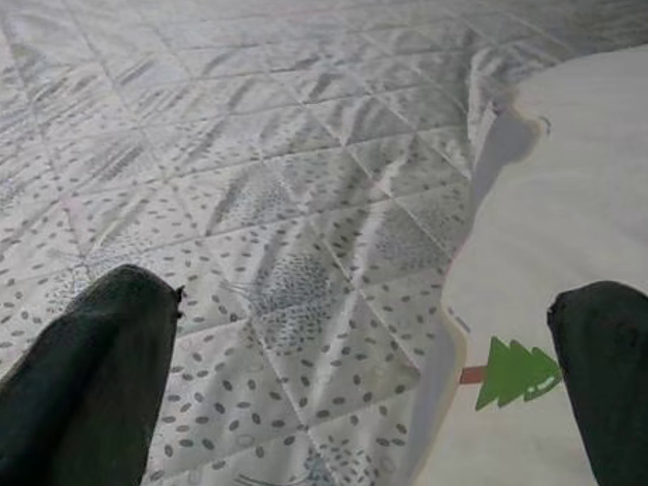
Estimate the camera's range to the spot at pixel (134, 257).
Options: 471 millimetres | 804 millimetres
471 millimetres
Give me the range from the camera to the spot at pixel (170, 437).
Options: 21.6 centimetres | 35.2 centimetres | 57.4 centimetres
35.2 centimetres
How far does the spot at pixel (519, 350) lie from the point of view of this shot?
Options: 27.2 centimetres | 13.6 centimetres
27.2 centimetres
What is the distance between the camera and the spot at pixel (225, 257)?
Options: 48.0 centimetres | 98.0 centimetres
48.0 centimetres
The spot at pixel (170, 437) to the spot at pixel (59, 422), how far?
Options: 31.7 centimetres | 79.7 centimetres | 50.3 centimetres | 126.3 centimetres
31.7 centimetres
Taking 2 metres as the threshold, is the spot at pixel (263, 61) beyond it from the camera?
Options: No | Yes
No
